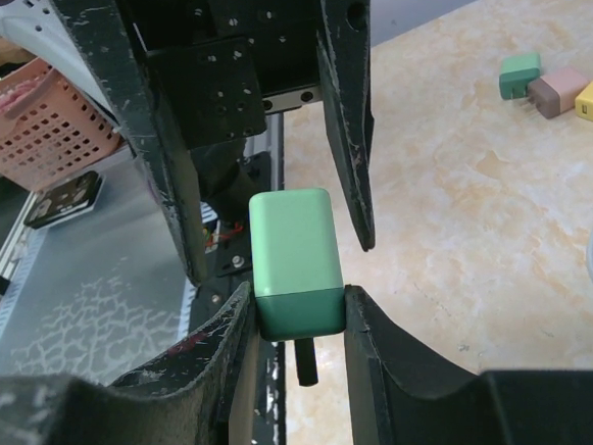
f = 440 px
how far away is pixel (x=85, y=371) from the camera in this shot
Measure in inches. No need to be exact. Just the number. 21
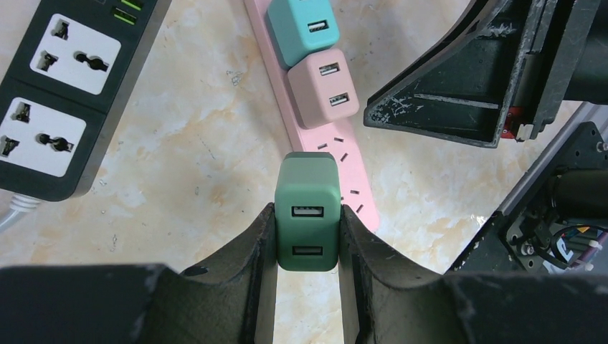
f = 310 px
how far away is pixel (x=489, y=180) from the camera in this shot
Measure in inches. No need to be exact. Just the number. 13
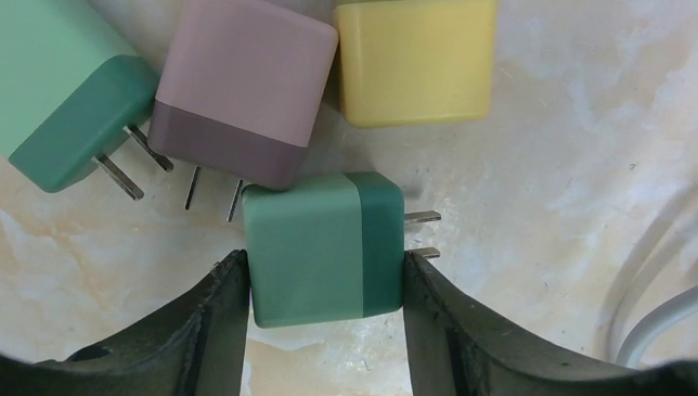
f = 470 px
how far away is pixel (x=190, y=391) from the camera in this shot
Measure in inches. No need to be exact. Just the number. 3
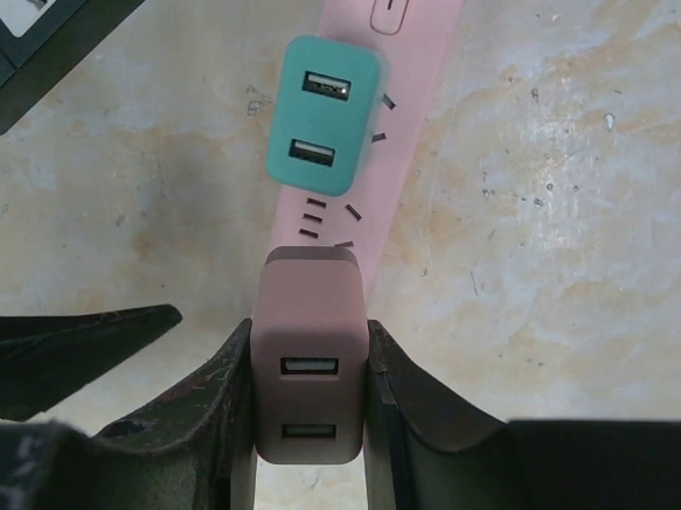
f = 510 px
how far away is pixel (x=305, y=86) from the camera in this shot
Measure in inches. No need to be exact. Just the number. 5
